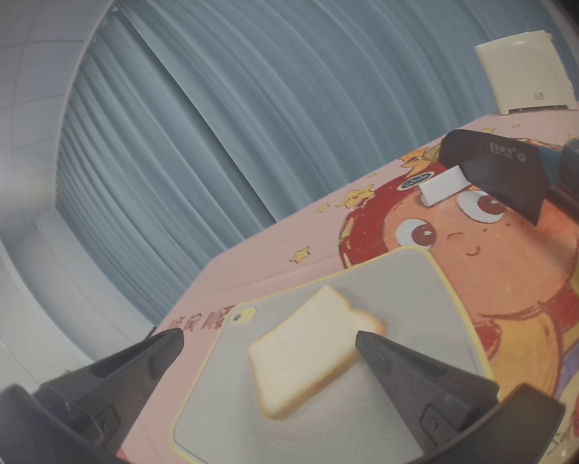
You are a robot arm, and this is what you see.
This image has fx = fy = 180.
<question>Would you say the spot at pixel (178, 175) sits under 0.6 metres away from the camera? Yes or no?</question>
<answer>No.</answer>
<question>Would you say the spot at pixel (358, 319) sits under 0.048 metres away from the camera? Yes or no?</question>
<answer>No.</answer>
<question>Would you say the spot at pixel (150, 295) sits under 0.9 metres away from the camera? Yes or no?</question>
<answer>No.</answer>
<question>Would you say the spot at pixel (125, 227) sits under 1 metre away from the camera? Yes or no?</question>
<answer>No.</answer>
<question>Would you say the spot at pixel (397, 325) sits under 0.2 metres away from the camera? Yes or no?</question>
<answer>Yes.</answer>
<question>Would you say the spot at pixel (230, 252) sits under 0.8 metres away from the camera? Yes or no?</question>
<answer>Yes.</answer>
